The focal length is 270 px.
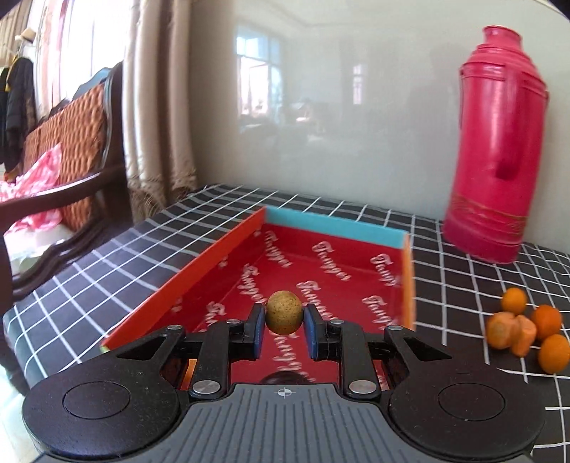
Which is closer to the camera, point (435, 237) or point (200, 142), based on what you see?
point (435, 237)

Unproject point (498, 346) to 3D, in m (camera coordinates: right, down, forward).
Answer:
(0.186, 0.088, 0.163)

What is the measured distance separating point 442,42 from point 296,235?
1.430 ft

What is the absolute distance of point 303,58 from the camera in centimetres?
42.9

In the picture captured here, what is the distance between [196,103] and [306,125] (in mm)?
296

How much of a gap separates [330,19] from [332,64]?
104mm

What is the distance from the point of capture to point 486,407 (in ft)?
0.14

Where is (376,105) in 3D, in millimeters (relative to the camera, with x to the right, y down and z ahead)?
(167, -254, 415)

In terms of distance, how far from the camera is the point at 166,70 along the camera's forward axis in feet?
1.49

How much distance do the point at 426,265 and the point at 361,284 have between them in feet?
0.35

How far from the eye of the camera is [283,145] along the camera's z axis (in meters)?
0.53

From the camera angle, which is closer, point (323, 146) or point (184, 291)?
point (184, 291)

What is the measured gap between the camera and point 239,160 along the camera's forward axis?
584mm

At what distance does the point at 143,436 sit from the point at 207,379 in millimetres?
26

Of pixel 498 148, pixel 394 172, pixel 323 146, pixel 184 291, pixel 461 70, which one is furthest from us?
pixel 323 146

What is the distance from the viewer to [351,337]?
3.51 inches

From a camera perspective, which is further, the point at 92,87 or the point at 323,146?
the point at 92,87

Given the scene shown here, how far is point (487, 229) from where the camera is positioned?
29.0 centimetres

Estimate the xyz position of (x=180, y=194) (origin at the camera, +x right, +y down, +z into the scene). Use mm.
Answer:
(-245, -122, 589)

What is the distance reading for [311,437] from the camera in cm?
4.4

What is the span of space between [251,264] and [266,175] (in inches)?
12.98

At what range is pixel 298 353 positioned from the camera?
19.1 cm

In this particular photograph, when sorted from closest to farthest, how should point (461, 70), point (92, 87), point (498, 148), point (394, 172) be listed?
point (498, 148)
point (461, 70)
point (394, 172)
point (92, 87)
